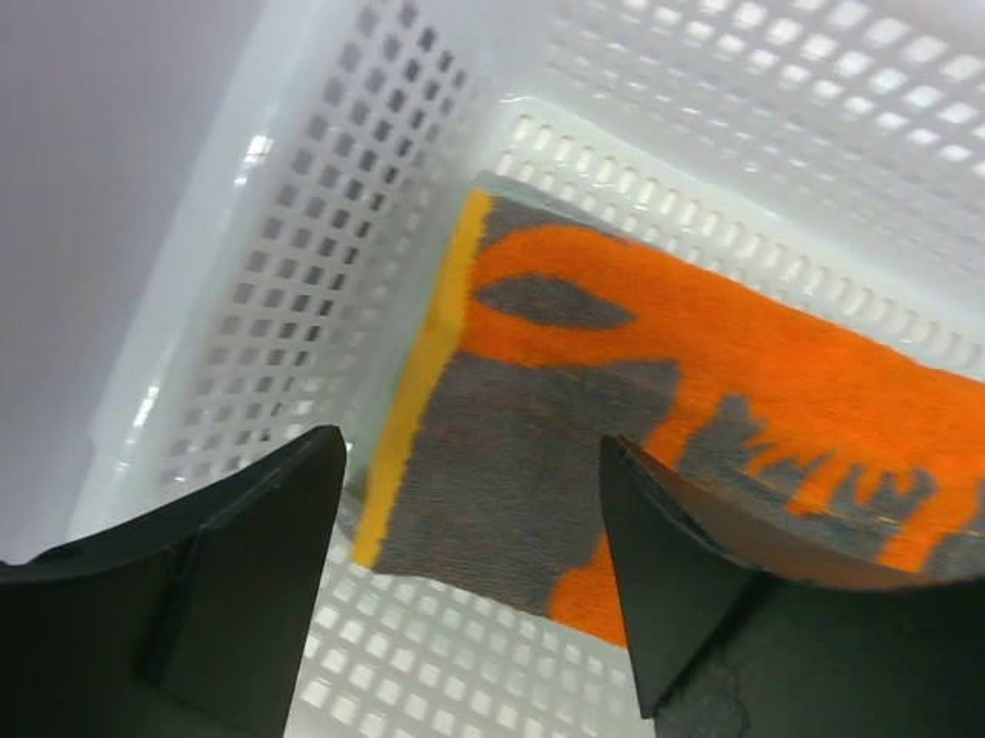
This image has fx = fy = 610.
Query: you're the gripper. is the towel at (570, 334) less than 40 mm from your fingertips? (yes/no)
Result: No.
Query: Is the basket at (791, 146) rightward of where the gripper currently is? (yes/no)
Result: Yes.
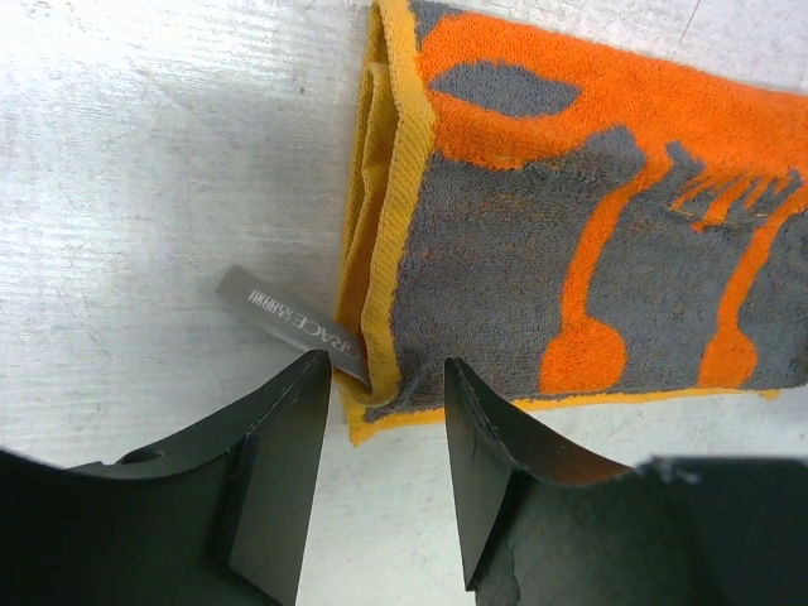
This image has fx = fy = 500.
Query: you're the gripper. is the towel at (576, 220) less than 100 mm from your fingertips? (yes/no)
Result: Yes.
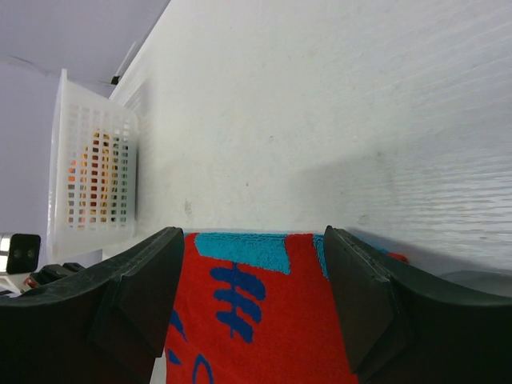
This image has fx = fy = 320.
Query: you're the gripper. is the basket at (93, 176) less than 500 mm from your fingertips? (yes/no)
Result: Yes.
